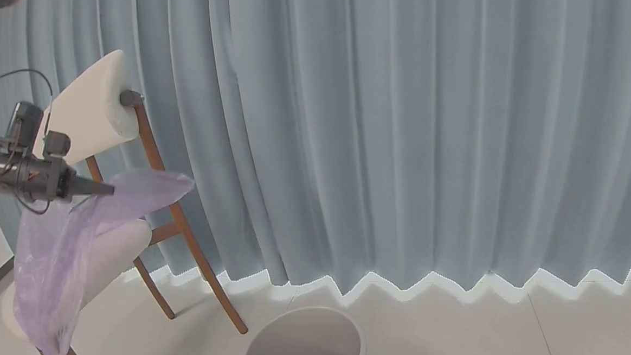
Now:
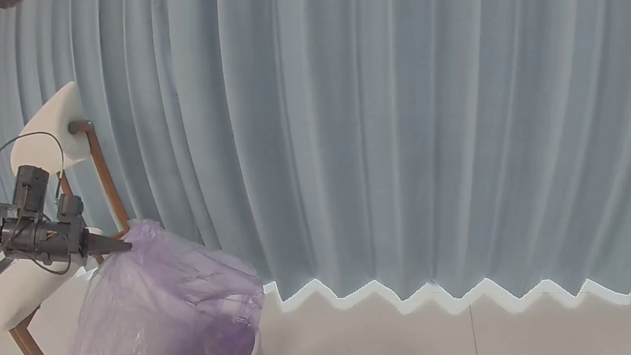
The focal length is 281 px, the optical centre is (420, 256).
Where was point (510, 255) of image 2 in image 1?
[568, 246]
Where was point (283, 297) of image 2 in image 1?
[343, 291]
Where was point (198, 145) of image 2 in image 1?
[258, 131]
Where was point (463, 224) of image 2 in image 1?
[533, 216]
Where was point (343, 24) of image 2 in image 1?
[424, 15]
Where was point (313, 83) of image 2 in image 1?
[398, 71]
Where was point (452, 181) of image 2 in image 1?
[525, 175]
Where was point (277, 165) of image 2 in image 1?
[344, 155]
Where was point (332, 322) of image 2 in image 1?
[398, 314]
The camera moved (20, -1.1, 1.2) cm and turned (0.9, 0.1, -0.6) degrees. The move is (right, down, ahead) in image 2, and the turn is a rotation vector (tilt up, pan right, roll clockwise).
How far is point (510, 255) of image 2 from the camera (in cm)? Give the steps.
Match in image 1: (568, 246)
Lens distortion: too large to triangulate
Depth by eye ≈ 83.5 cm
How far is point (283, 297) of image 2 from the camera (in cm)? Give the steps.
Match in image 1: (343, 291)
Lens distortion: too large to triangulate
Depth by eye ≈ 86.3 cm
